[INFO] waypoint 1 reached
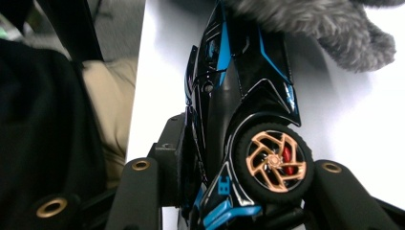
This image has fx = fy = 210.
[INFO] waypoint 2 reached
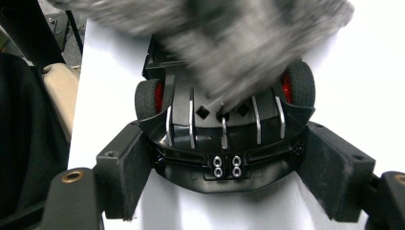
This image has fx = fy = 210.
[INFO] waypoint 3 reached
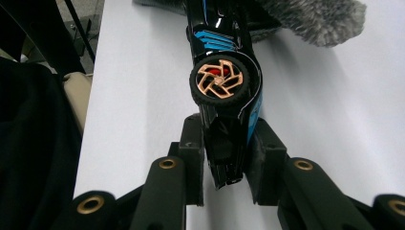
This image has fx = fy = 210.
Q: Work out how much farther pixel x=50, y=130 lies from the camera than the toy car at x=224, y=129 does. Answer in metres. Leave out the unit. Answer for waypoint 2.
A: 0.135
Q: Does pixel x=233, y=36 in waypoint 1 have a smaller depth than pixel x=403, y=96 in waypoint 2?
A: Yes
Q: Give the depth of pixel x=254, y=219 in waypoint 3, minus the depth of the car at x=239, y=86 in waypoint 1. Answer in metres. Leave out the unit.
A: 0.036
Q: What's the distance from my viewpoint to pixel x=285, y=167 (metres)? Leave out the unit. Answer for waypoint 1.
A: 0.065
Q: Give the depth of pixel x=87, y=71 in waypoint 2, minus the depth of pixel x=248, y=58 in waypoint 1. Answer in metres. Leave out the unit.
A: 0.060
